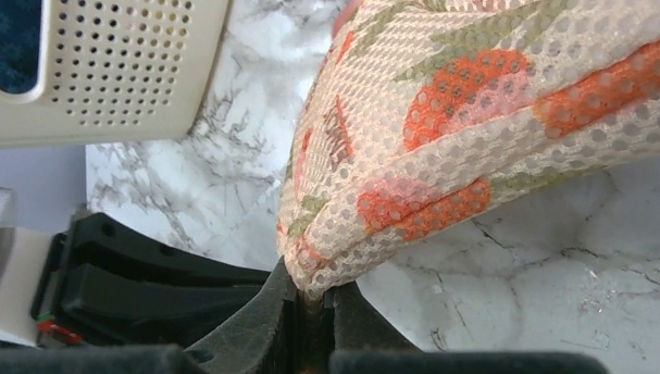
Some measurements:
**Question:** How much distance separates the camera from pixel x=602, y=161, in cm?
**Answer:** Around 7.7 cm.

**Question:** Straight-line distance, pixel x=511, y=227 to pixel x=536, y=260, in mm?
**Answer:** Around 18 mm.

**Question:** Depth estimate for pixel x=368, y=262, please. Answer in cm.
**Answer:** Around 10.4 cm.

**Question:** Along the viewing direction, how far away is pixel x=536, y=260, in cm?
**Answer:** Around 21.2 cm.

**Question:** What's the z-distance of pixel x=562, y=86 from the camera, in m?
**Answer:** Around 0.071 m.

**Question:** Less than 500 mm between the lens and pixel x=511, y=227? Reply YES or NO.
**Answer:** YES.

